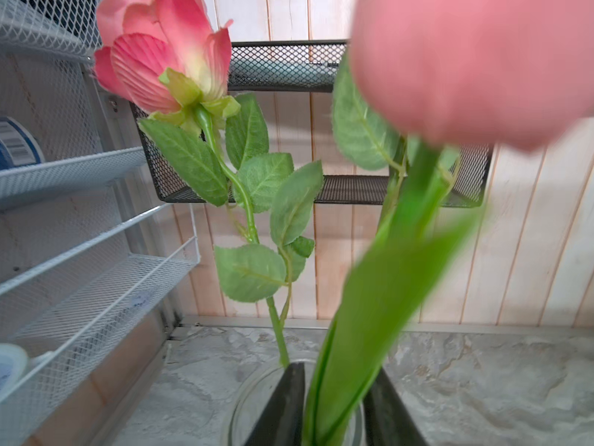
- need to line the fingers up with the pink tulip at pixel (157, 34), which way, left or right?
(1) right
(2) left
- 2
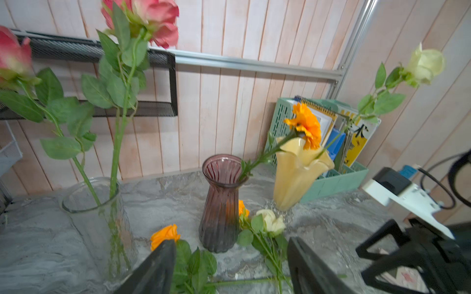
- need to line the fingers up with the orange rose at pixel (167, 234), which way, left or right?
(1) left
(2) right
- 1
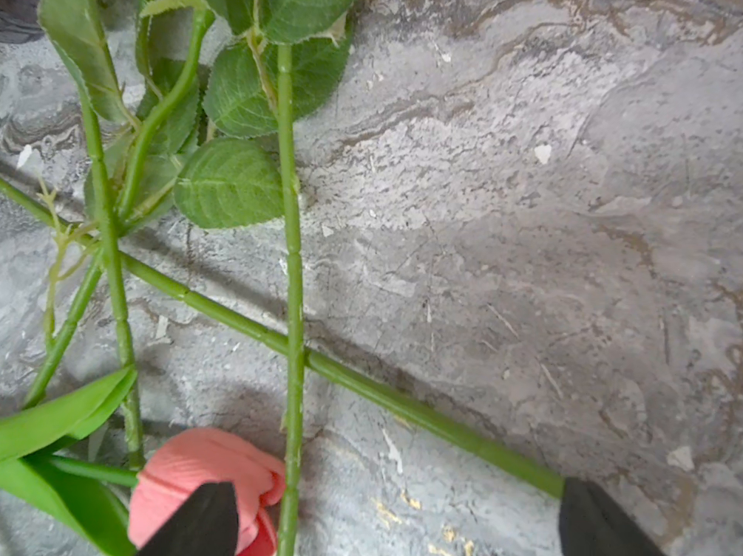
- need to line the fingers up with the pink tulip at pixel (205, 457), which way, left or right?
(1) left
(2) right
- 1
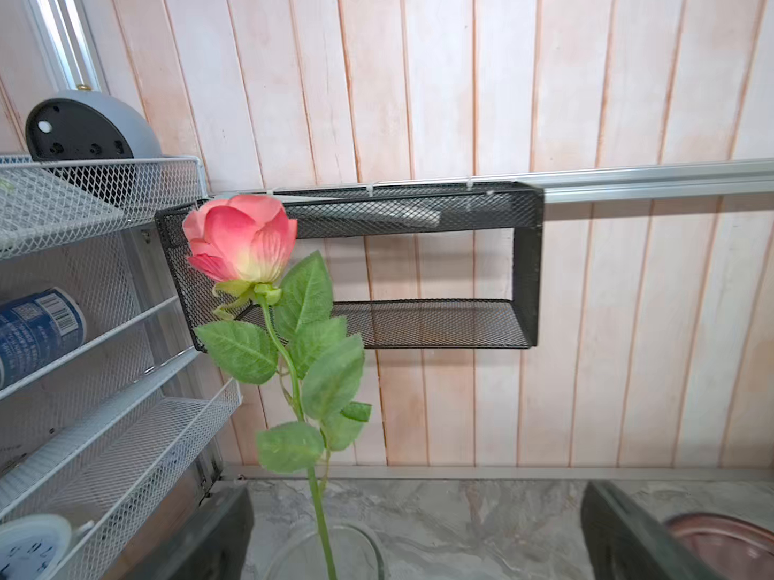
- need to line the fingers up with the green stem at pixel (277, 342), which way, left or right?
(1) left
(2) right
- 1
